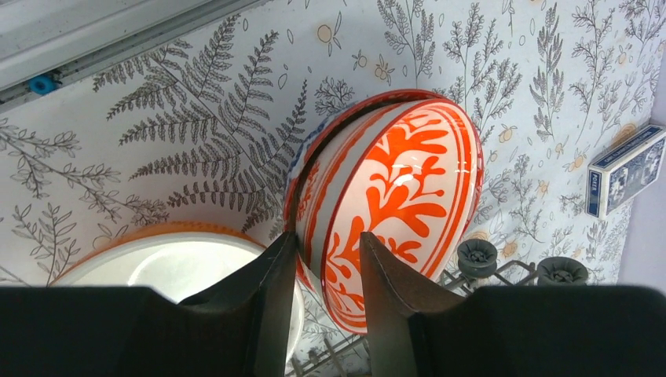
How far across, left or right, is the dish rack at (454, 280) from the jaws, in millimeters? 104 millimeters to the right
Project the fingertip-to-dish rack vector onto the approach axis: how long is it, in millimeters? 45 millimeters
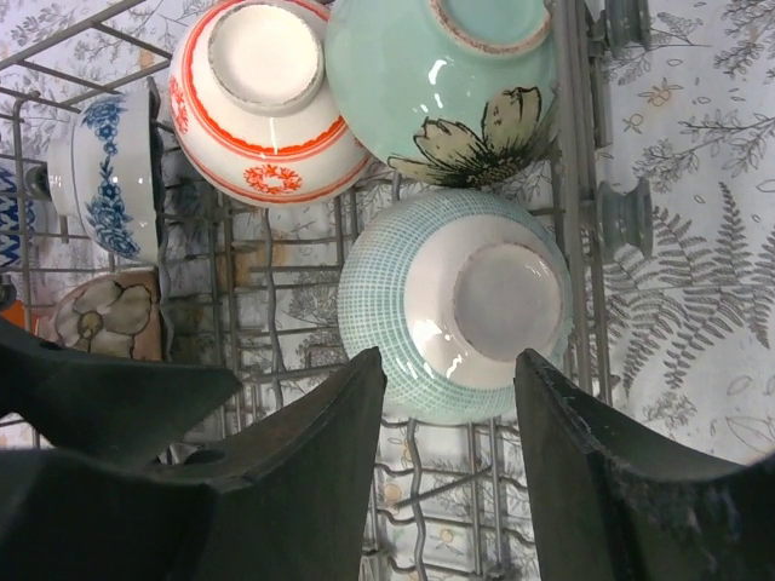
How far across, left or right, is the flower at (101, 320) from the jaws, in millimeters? 210 millimeters to the left
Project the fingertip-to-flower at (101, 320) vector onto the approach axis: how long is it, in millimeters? 107 millimeters
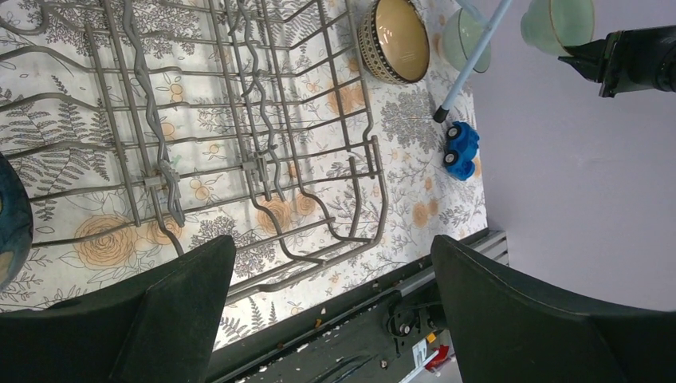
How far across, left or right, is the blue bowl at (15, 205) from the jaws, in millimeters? 154 millimeters to the left
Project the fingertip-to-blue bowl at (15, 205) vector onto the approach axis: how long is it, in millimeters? 19 millimeters
